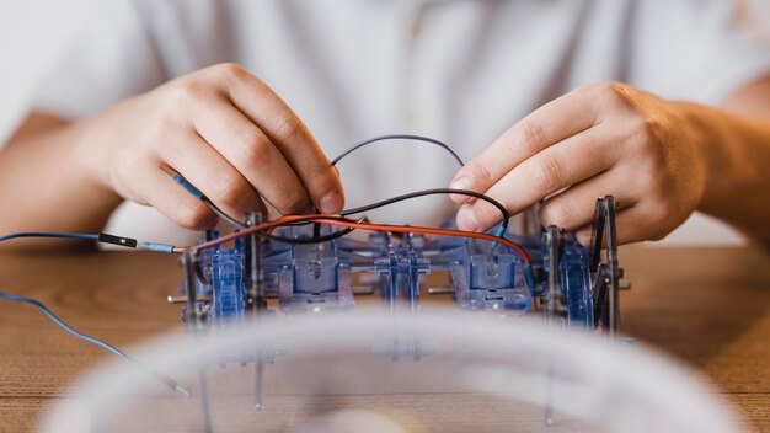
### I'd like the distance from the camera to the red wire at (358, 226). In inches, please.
about 18.9 in

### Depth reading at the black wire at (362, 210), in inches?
about 19.1 in

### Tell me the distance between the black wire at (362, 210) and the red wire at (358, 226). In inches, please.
about 0.3 in

